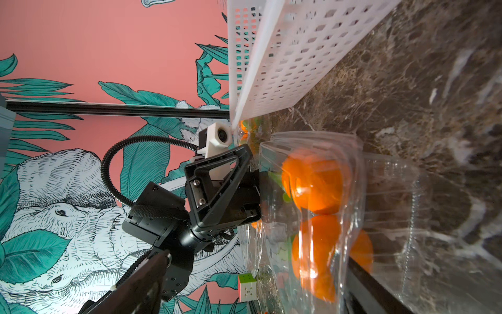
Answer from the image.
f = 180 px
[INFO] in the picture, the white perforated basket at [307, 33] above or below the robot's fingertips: Above.
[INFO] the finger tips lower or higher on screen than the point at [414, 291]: Higher.
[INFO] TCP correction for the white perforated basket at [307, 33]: 3.9 centimetres to the right, then 10.7 centimetres up.
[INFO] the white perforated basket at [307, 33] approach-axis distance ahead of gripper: 8.1 centimetres.
